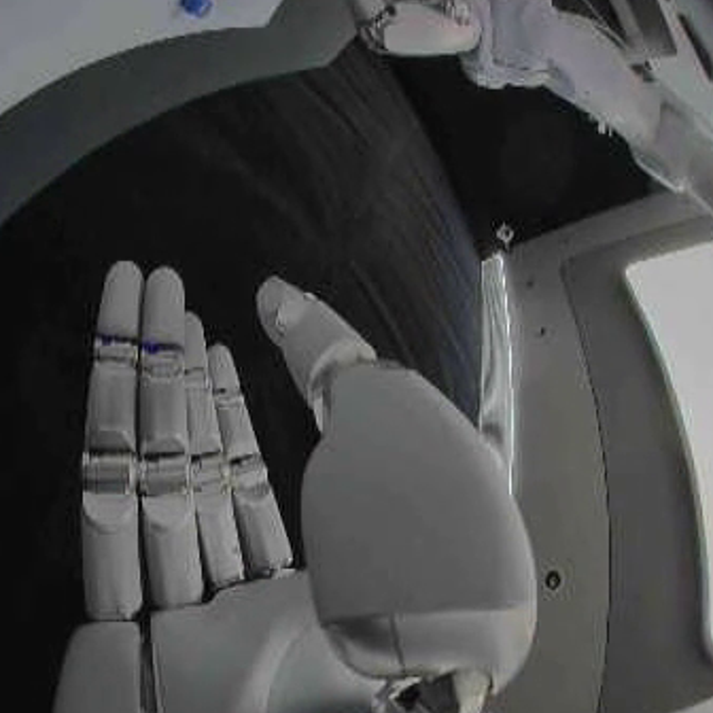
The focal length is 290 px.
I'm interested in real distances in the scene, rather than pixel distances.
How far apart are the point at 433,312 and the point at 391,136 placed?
2.942 ft

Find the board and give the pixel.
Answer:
(71, 28)

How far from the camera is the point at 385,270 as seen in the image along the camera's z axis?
1.207 metres

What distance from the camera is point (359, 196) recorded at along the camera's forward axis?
1.143 metres

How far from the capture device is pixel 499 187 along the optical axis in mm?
2507

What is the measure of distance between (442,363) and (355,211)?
834mm

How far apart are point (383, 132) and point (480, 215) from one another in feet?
5.678

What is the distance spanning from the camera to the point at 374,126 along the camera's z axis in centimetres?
144.4

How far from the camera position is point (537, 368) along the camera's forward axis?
189.2 cm

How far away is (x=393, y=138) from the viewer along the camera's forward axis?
1.627 metres

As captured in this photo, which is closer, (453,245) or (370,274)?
(370,274)

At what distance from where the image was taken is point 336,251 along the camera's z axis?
94.5 centimetres

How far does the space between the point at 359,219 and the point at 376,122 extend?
2.479 ft

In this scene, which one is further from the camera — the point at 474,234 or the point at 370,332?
the point at 474,234

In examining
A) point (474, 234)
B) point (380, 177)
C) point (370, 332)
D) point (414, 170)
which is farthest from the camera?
point (474, 234)

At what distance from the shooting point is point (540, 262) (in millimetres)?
2423

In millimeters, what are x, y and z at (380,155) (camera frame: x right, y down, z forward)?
(159, -849, 1414)

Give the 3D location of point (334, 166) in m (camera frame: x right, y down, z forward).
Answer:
(-0.063, -0.590, 1.033)
